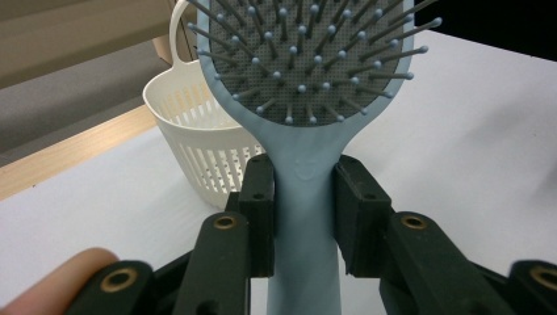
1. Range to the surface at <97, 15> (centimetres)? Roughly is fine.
around 130 centimetres
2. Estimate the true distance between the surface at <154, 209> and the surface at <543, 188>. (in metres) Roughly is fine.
around 0.36 metres
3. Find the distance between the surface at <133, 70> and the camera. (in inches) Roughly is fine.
around 80 inches
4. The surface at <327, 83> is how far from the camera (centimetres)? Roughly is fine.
around 8 centimetres
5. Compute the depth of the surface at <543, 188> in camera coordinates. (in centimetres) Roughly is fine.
around 26 centimetres
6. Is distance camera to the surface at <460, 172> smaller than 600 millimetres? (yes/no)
yes
